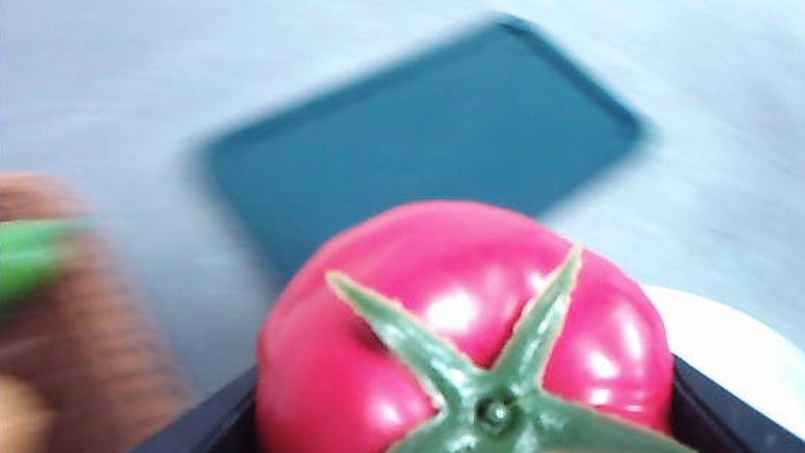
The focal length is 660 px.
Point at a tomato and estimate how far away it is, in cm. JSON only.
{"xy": [465, 266], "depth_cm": 9.8}
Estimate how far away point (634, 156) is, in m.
0.453
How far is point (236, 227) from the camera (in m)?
0.366
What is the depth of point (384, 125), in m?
0.431
